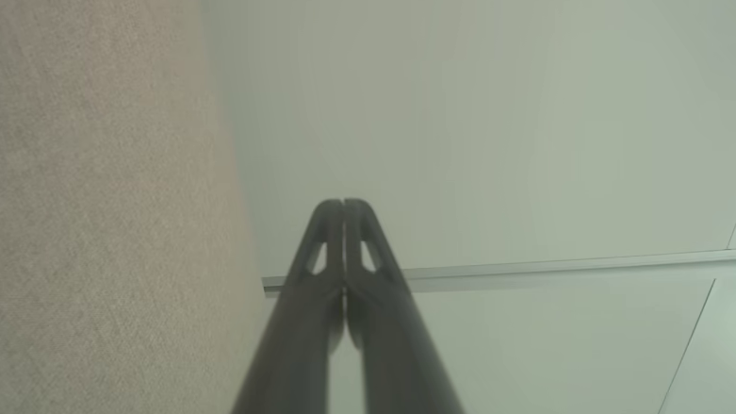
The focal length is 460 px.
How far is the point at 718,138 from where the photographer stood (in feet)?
2.69

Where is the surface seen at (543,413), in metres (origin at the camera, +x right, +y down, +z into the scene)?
(0.460, 0.540, 1.246)

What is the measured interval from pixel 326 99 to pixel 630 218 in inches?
25.16

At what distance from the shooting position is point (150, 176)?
10.94 inches

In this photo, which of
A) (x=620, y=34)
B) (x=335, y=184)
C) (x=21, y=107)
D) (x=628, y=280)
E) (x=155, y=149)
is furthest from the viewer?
(x=628, y=280)

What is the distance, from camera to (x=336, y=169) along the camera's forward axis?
87.3cm

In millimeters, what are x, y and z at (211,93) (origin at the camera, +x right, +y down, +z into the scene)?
(-142, -103, 411)

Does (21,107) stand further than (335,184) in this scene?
No

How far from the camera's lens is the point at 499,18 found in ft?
2.39

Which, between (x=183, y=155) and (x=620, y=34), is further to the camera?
(x=620, y=34)

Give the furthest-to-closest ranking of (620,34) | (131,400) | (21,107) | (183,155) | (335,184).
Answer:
(335,184) → (620,34) → (183,155) → (131,400) → (21,107)

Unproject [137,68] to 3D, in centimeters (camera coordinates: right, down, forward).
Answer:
(-14.0, -8.4, 26.9)

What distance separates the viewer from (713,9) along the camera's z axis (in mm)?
701

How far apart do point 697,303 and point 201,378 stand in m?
1.10

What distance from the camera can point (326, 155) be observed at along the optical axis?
85.7cm

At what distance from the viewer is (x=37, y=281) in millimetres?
185

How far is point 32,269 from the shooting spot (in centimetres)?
18.3

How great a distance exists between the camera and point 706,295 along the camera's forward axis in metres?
1.02

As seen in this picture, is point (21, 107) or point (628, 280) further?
point (628, 280)

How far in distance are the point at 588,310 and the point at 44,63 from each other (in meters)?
1.11

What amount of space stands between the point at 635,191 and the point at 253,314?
0.76m

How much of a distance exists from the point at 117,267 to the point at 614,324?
1114mm

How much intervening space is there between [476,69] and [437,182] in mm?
227
